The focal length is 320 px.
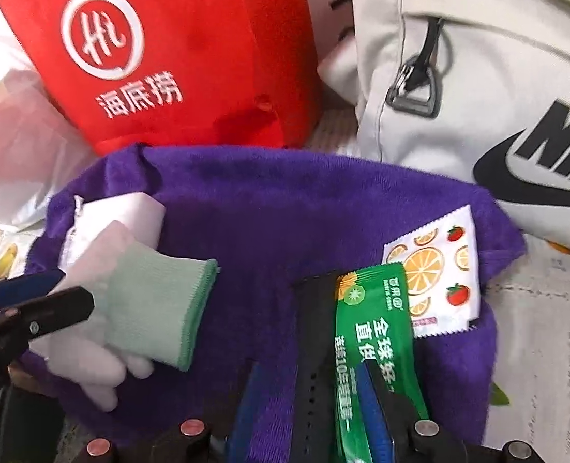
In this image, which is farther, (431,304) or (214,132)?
(214,132)

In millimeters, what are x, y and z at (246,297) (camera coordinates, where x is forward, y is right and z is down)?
(190, -23, 40)

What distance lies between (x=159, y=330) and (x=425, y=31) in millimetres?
233

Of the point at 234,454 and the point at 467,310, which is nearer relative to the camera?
the point at 234,454

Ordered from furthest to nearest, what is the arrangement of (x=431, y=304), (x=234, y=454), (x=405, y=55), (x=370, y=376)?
(x=405, y=55), (x=431, y=304), (x=370, y=376), (x=234, y=454)

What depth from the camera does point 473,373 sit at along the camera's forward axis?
0.365ft

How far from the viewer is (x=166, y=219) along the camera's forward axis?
0.239m

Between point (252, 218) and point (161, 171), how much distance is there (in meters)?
0.102

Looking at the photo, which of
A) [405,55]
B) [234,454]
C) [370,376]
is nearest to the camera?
[234,454]

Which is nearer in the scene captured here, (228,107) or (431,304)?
(431,304)

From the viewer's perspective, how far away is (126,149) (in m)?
0.268

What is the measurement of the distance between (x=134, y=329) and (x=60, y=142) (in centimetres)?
26.0

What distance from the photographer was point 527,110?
125 millimetres

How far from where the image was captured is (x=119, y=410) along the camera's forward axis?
153 millimetres

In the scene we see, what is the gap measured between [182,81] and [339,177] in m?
0.130

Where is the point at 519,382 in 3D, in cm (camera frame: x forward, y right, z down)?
(12.3, 12.7, 7.7)

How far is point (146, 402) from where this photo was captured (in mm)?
158

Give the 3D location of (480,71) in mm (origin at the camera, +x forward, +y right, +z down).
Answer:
(134, 102, -93)

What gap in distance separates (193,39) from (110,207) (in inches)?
5.13

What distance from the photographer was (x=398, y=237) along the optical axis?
0.186 m

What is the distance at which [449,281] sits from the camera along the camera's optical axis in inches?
5.29

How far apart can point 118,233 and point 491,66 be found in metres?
0.239

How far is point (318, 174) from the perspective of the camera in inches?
8.26
